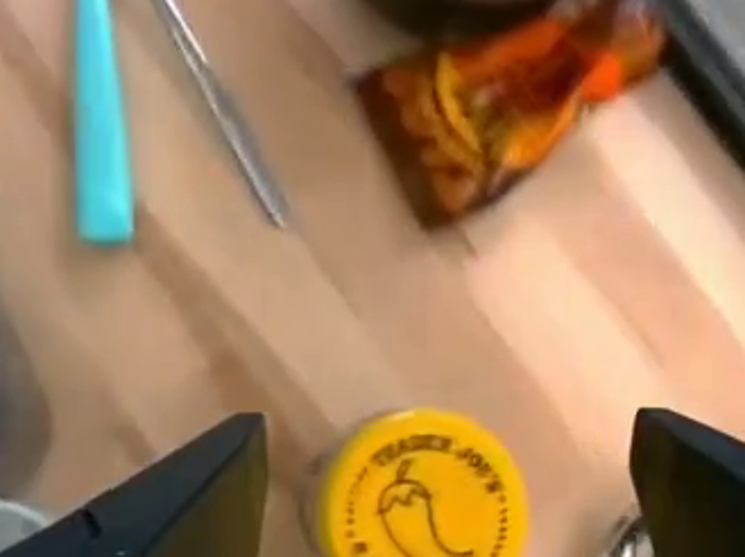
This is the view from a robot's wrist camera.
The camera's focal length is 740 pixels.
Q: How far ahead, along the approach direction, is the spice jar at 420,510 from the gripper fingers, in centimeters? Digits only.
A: 4.5
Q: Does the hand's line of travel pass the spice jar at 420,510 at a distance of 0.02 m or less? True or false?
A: false
